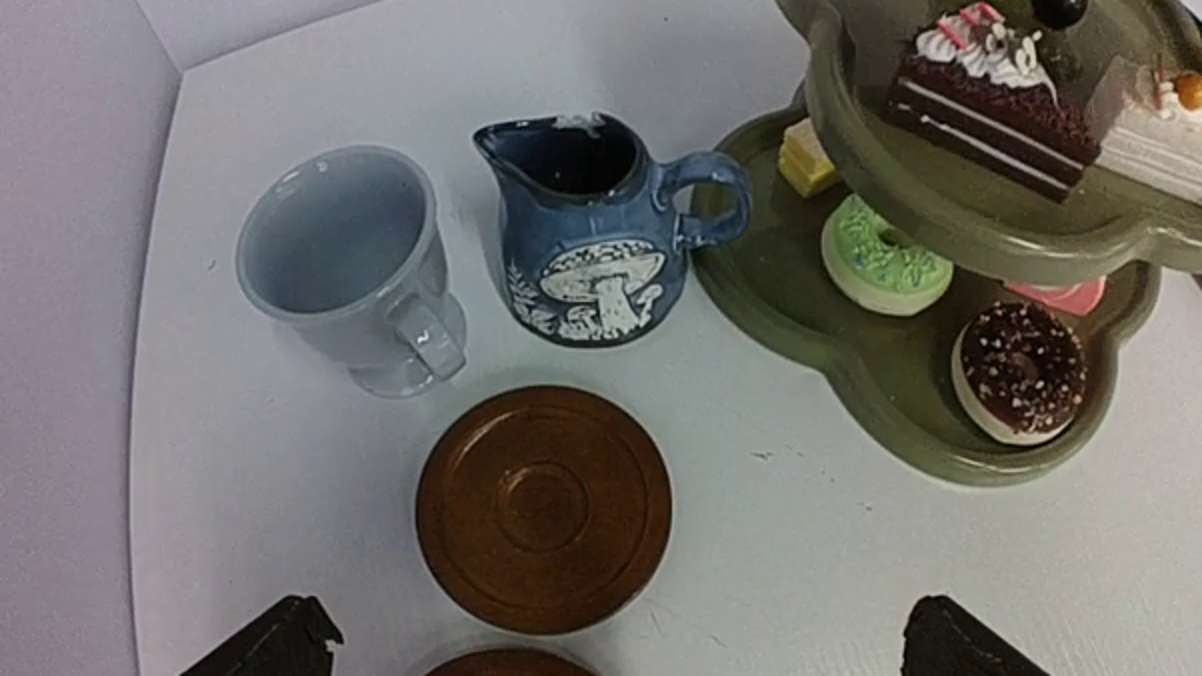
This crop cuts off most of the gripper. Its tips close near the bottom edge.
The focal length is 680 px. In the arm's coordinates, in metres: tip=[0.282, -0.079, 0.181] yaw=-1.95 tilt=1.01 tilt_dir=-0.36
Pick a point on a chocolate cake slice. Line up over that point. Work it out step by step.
Chocolate cake slice: at (975, 91)
Going straight down, the gripper lands at: (635, 671)
Offset right in the picture ≈ 0.108 m
Offset up in the picture ≈ 0.147 m
Picture right, in the arm's axes = (cos(yaw), sin(yaw)) = (cos(-1.95), sin(-1.95)) = (-0.370, -0.929)
Picture up, in the arm's axes = (-sin(yaw), cos(yaw)) = (0.929, -0.370)
Move = offset right × picture right + offset up × picture up = 0.108 × (-0.370, -0.929) + 0.147 × (0.929, -0.370) = (0.097, -0.155) m
New position = tip + move = (0.282, -0.079) + (0.097, -0.155) = (0.379, -0.234) m
Length of the move = √(0.097² + (-0.155)²) = 0.183 m
Lined up before the move (within 0.02 m)? 0.183 ≥ 0.02, so no
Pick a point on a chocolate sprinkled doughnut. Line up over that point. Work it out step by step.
Chocolate sprinkled doughnut: at (1021, 357)
Going straight down, the gripper lands at: (635, 671)
Offset right in the picture ≈ 0.177 m
Offset up in the picture ≈ 0.119 m
Picture right, in the arm's axes = (cos(yaw), sin(yaw)) = (cos(-1.95), sin(-1.95)) = (-0.370, -0.929)
Picture up, in the arm's axes = (-sin(yaw), cos(yaw)) = (0.929, -0.370)
Move = offset right × picture right + offset up × picture up = 0.177 × (-0.370, -0.929) + 0.119 × (0.929, -0.370) = (0.045, -0.208) m
New position = tip + move = (0.282, -0.079) + (0.045, -0.208) = (0.327, -0.287) m
Length of the move = √(0.045² + (-0.208)²) = 0.213 m
Lined up before the move (within 0.02 m)? 0.213 ≥ 0.02, so no
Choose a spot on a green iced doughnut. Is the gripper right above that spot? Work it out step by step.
Green iced doughnut: at (877, 267)
Going straight down, the gripper lands at: (635, 671)
Offset right in the picture ≈ 0.114 m
Offset up in the picture ≈ 0.168 m
Picture right, in the arm's axes = (cos(yaw), sin(yaw)) = (cos(-1.95), sin(-1.95)) = (-0.370, -0.929)
Picture up, in the arm's axes = (-sin(yaw), cos(yaw)) = (0.929, -0.370)
Move = offset right × picture right + offset up × picture up = 0.114 × (-0.370, -0.929) + 0.168 × (0.929, -0.370) = (0.114, -0.168) m
New position = tip + move = (0.282, -0.079) + (0.114, -0.168) = (0.396, -0.247) m
Length of the move = √(0.114² + (-0.168)²) = 0.203 m
Lined up (within 0.02 m)? 0.203 ≥ 0.02, so no
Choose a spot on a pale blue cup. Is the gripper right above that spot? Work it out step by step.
Pale blue cup: at (341, 255)
Going straight down, the gripper lands at: (635, 671)
Offset right in the picture ≈ -0.129 m
Offset up in the picture ≈ 0.164 m
Picture right, in the arm's axes = (cos(yaw), sin(yaw)) = (cos(-1.95), sin(-1.95)) = (-0.370, -0.929)
Picture up, in the arm's axes = (-sin(yaw), cos(yaw)) = (0.929, -0.370)
Move = offset right × picture right + offset up × picture up = -0.129 × (-0.370, -0.929) + 0.164 × (0.929, -0.370) = (0.200, 0.059) m
New position = tip + move = (0.282, -0.079) + (0.200, 0.059) = (0.482, -0.020) m
Length of the move = √(0.200² + 0.059²) = 0.209 m
Lined up (within 0.02 m)? 0.209 ≥ 0.02, so no
